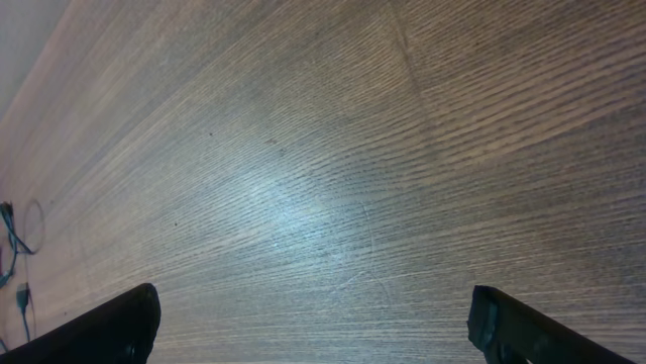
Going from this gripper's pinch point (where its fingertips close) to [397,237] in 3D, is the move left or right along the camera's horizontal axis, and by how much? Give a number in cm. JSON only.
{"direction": "right", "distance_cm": 4.2}

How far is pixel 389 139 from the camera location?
0.181 m

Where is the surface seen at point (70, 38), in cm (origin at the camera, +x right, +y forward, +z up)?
(-32.8, 42.5, 18.7)

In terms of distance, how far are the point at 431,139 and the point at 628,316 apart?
10.6 centimetres

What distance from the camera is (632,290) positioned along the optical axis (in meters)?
0.126

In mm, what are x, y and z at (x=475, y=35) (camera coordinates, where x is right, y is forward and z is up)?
(75, 156, 70)

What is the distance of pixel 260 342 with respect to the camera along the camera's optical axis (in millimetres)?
236

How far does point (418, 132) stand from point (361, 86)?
0.044 m

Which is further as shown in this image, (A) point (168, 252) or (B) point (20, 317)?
(B) point (20, 317)

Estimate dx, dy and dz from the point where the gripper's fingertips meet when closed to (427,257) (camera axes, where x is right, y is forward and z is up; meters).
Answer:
(0.056, 0.075, -0.005)

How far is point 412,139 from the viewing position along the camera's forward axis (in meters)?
0.174

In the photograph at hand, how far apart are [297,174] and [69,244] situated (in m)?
0.394

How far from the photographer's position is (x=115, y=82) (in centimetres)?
35.6

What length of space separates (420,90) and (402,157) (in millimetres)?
36

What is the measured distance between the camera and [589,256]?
0.436 feet

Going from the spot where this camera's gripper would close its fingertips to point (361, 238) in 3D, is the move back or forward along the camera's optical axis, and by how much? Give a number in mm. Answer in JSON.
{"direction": "forward", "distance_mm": 96}

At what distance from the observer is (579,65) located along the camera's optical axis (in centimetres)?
13.4

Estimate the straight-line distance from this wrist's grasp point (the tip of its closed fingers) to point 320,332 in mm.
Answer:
128

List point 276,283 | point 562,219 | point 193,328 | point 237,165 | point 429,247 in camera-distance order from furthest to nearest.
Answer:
point 193,328
point 237,165
point 276,283
point 429,247
point 562,219

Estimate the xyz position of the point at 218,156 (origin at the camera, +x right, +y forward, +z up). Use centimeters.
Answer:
(-8.1, 26.1, 2.0)

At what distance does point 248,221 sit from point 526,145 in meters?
0.180

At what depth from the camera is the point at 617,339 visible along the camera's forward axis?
0.422ft

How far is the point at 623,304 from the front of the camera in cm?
12.7

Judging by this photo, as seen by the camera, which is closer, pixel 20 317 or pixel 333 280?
pixel 333 280

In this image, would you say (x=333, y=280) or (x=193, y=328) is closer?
(x=333, y=280)

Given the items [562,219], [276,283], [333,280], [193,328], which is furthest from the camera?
[193,328]

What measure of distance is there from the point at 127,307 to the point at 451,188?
14.3 cm
